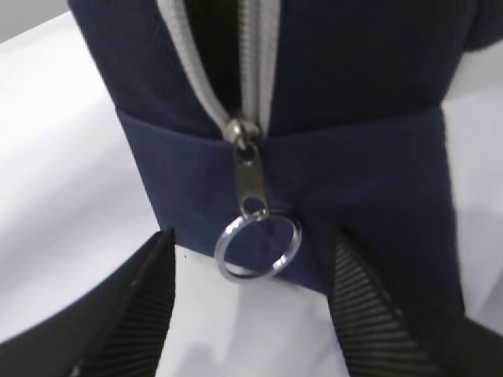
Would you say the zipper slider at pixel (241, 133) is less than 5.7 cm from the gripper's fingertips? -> Yes
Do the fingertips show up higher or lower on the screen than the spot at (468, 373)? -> Higher
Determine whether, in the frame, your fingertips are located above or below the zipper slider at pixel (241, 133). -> Below
